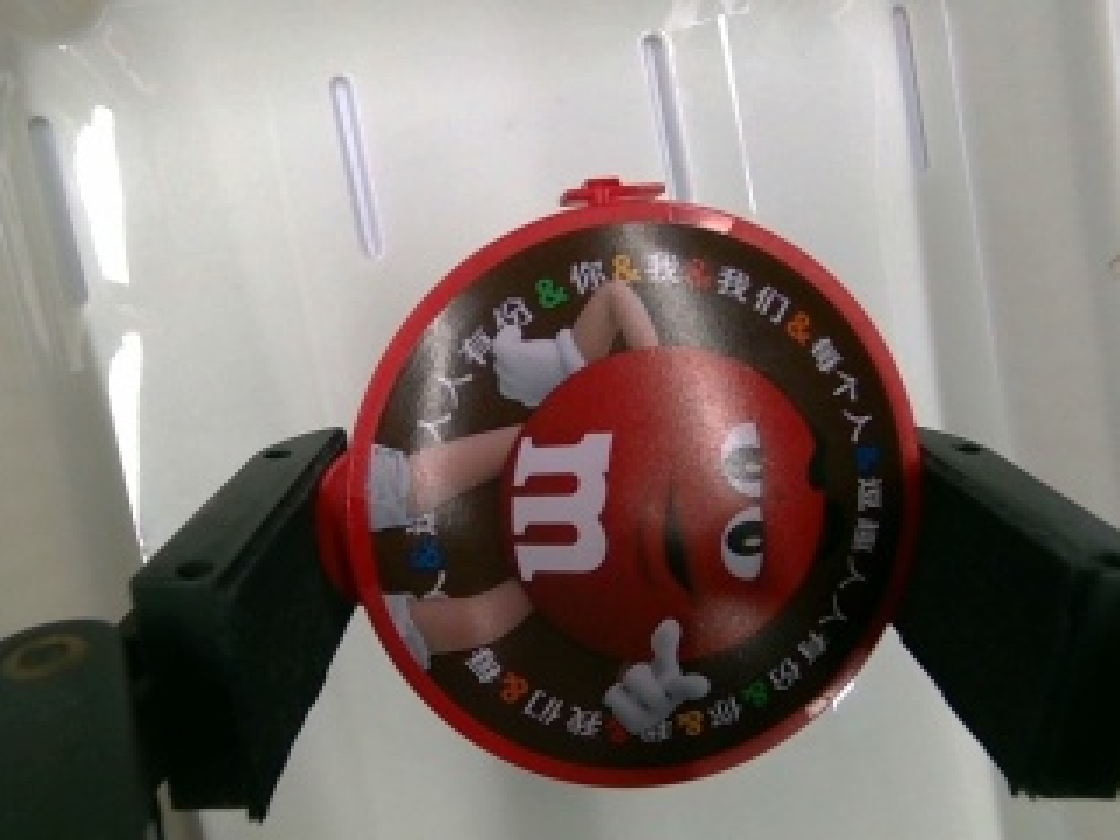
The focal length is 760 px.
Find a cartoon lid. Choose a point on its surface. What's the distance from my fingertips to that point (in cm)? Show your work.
Where the fingertips would meet: pixel (608, 464), depth: about 11.2 cm
Cartoon lid: pixel (621, 526), depth: about 7.3 cm
Forward = object depth - fingertip depth = 7.3 - 11.2 = -3.9 cm
Right of the fingertips: about -0.2 cm
Down from the fingertips: about 0.4 cm
Distance = sqrt(forward^2 + right^2 + down^2) = sqrt((-3.9)^2 + (-0.2)^2 + 0.4^2) = 3.9 cm
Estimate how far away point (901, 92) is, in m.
0.165
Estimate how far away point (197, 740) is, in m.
0.066
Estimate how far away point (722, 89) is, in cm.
15.9
